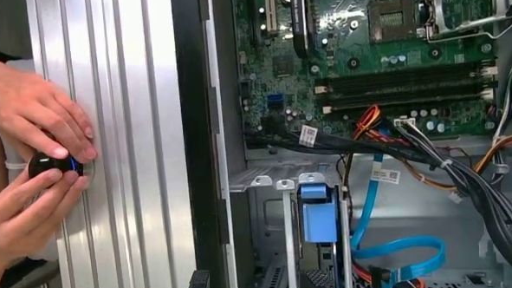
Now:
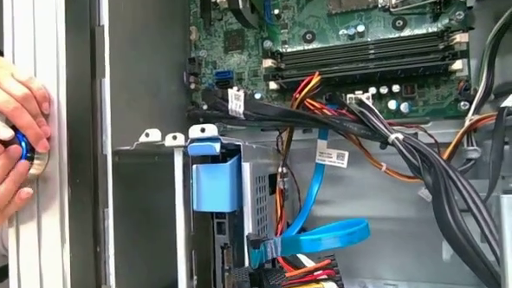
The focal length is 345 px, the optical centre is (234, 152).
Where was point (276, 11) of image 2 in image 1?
[324, 40]
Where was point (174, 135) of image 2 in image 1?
[284, 181]
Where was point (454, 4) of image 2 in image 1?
[483, 37]
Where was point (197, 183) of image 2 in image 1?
[307, 220]
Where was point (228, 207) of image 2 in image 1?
[334, 239]
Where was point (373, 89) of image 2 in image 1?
[415, 113]
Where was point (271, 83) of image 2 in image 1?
[324, 108]
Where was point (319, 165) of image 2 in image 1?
[373, 181]
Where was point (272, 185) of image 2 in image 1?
hidden
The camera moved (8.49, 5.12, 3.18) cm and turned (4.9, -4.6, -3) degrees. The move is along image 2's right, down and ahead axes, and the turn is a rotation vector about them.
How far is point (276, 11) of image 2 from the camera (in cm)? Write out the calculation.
Match in image 1: (324, 40)
Lens distortion: small
Corrected for the turn = (324, 40) rotated by (-4.9, 4.6, 3) degrees = (357, 75)
Shift in x = 357 - 276 = 81 px
Pixels from centre = 357 - 234 = 123 px
Depth = (focal length × move right - pixels from centre × move ahead) / shift = (345 × 8.49 - 123 × 3.18) / 81 = (2929.05 - 391.14) / 81 = 2537.91 / 81 = 31.3 cm
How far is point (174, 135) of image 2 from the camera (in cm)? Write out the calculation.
Match in image 1: (284, 181)
Lens distortion: small
Corrected for the turn = (284, 181) rotated by (-4.9, 4.6, 3) degrees = (311, 215)
Shift in x = 311 - 174 = 137 px
Pixels from centre = 311 - 234 = 77 px
Depth = (focal length × move right - pixels from centre × move ahead) / shift = (345 × 8.49 - 77 × 3.18) / 137 = (2929.05 - 244.86) / 137 = 2684.19 / 137 = 19.6 cm
